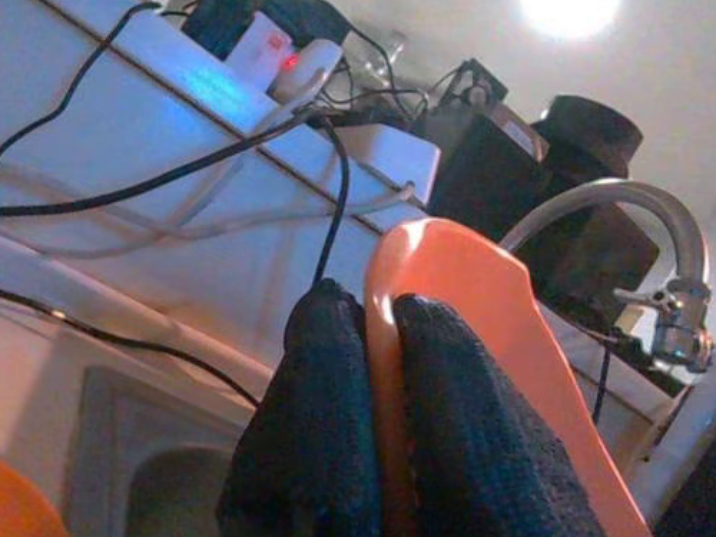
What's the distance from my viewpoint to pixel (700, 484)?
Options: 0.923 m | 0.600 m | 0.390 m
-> 0.600 m
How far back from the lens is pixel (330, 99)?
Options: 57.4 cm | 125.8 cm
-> 57.4 cm
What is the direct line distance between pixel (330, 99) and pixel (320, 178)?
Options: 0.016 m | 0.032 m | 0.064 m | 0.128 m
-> 0.128 m
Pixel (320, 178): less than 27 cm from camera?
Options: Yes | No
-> No
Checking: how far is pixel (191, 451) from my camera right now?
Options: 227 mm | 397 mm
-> 397 mm
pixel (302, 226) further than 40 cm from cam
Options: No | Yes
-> Yes
